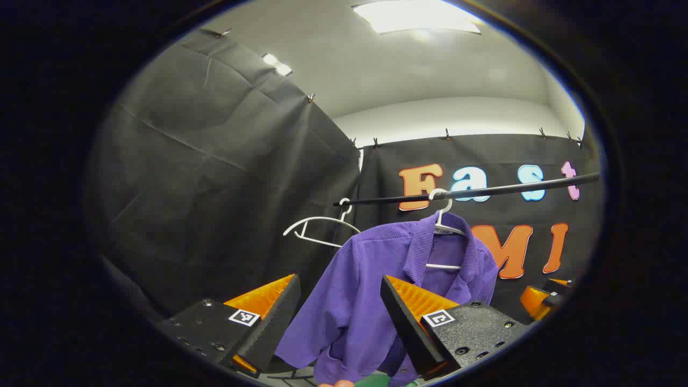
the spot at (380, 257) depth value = 299 mm
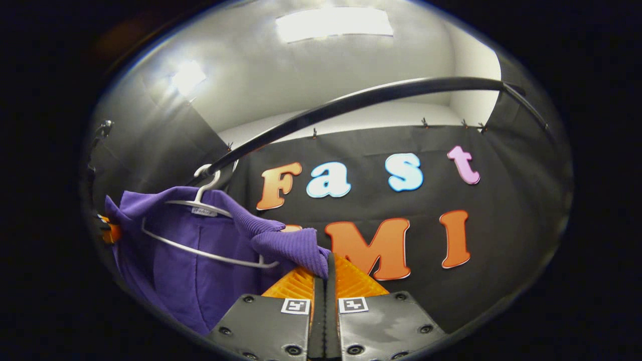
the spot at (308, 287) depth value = 85 mm
